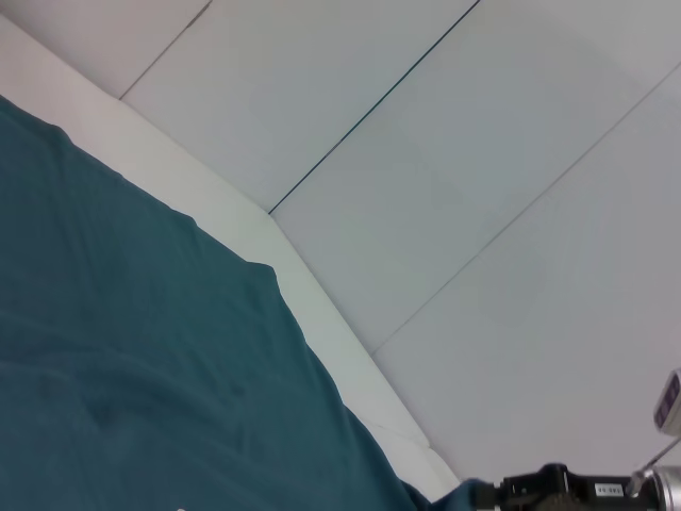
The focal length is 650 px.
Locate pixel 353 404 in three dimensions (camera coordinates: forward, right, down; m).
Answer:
(0.761, 0.023, 0.169)

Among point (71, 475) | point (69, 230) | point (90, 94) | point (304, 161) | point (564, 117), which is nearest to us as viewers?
point (71, 475)

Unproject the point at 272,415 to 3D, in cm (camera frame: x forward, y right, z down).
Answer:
(54.2, -5.1, 13.0)

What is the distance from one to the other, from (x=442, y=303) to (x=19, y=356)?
2.458ft

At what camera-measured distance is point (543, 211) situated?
970mm

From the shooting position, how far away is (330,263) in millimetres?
1152

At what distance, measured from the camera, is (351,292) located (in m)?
1.107

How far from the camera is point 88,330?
0.415 meters

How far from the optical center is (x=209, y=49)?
98.8 centimetres

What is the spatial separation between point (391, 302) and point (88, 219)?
0.602m

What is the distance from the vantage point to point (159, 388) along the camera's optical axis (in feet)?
1.357

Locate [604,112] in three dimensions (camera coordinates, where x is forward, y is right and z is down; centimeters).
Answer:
(96.1, 39.7, -21.7)

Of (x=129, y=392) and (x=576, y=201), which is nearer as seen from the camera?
(x=129, y=392)

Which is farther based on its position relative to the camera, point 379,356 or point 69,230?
point 379,356

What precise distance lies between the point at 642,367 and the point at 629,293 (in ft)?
0.328

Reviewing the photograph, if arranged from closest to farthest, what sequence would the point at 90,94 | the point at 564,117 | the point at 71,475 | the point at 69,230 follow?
the point at 71,475 → the point at 69,230 → the point at 90,94 → the point at 564,117

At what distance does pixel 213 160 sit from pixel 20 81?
447 millimetres

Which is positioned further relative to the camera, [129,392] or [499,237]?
[499,237]

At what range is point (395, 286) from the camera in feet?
3.499

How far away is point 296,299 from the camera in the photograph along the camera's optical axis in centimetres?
92.5

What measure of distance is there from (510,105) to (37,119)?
2.380 ft

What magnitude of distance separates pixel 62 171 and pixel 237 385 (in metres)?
0.248

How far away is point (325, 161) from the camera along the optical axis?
1.229 m
